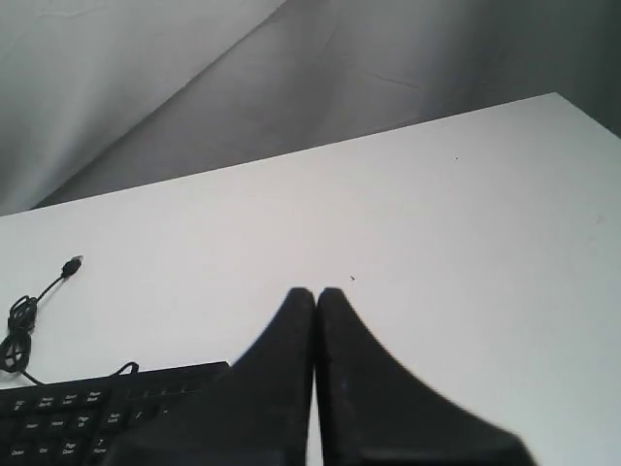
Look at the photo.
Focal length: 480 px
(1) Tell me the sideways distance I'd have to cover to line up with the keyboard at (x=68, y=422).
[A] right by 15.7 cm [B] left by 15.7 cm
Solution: [B]
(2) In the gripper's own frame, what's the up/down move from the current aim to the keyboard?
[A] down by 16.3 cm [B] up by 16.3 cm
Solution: [A]
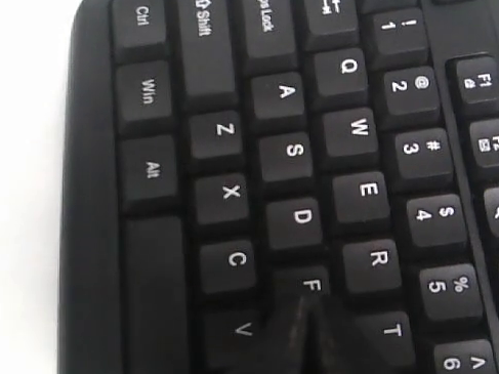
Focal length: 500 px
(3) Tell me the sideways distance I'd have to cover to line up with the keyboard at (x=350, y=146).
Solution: Right by 1.2 cm
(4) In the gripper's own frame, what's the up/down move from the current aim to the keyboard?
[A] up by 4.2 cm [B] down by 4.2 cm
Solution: [A]
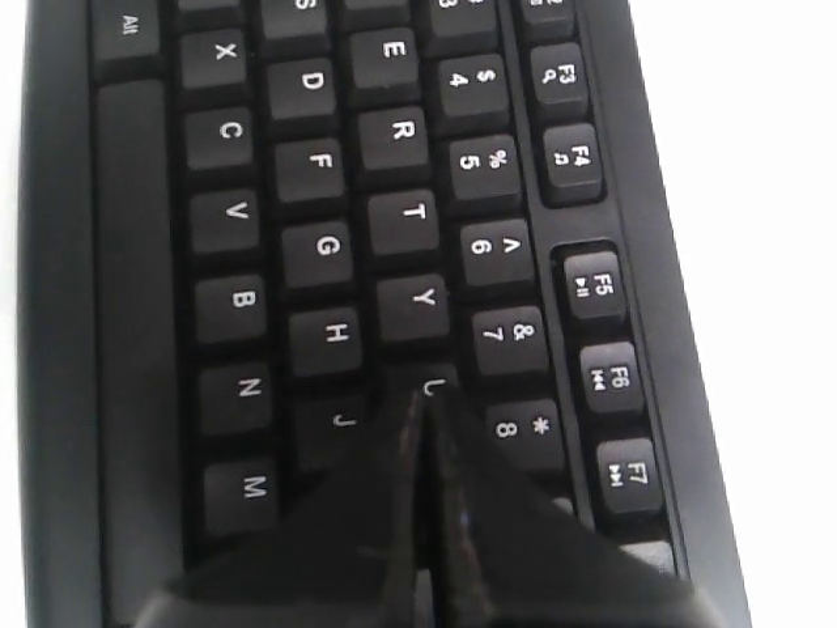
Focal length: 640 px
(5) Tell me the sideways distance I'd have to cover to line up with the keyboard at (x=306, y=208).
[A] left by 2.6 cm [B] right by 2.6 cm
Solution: [A]
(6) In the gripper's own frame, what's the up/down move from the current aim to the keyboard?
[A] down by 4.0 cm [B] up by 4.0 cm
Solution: [B]
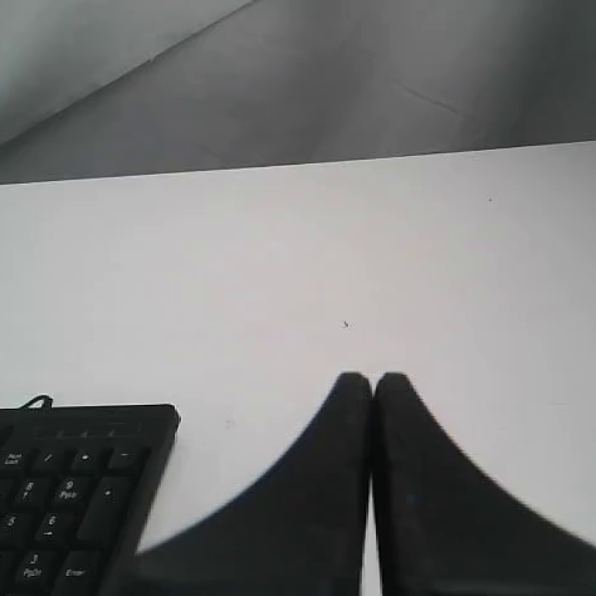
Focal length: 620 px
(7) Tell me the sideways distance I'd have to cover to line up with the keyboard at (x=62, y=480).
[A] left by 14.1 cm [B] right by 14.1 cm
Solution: [A]
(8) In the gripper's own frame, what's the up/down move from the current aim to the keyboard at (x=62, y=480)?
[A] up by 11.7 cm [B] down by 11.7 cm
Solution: [B]
